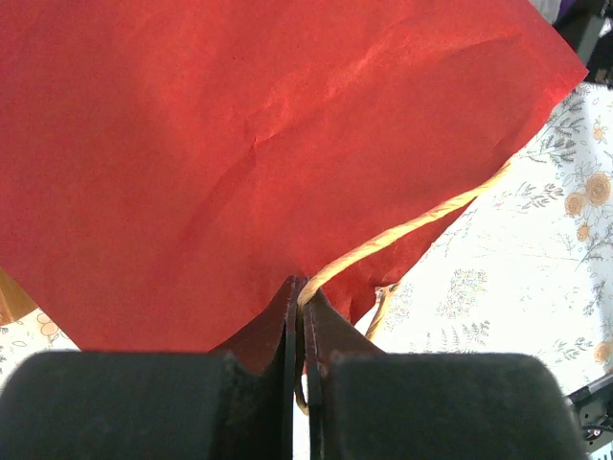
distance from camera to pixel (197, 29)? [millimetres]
183

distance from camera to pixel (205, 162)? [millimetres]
177

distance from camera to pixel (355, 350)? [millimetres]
79

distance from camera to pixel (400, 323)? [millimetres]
394

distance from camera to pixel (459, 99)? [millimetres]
180

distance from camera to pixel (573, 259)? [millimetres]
449

